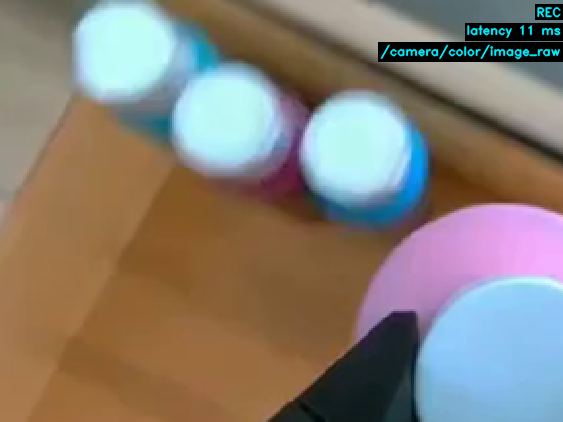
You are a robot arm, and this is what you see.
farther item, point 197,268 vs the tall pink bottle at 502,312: point 197,268
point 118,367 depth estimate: 29.8 centimeters
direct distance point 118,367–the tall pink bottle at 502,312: 23.5 centimeters
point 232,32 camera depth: 25.1 centimeters
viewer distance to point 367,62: 28.4 centimeters
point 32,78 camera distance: 32.1 centimeters
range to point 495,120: 27.1 centimeters
